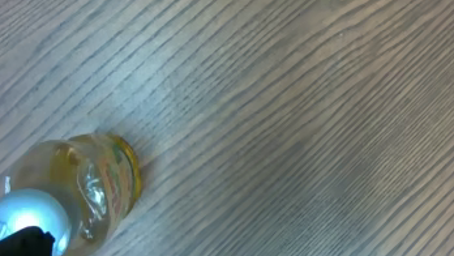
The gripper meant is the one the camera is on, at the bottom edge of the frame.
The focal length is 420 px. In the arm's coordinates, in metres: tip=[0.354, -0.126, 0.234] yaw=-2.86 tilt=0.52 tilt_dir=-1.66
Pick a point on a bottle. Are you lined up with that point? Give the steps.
Bottle: at (84, 183)
Going straight down, the gripper lands at: (212, 156)
Error right in the picture ≈ -0.071 m
Error up in the picture ≈ -0.003 m
Picture right, in the arm's axes = (cos(yaw), sin(yaw)) = (cos(-2.86), sin(-2.86)) = (-0.961, -0.278)
Picture up, in the arm's axes = (-sin(yaw), cos(yaw)) = (0.278, -0.961)
Move = error right × picture right + error up × picture up = -0.071 × (-0.961, -0.278) + (-0.003) × (0.278, -0.961) = (0.067, 0.023) m
Target = tip + move = (0.354, -0.126) + (0.067, 0.023) = (0.421, -0.103) m
Length of the move = √(0.067² + 0.023²) = 0.071 m
Lined up (within 0.02 m)? 0.071 ≥ 0.02, so no
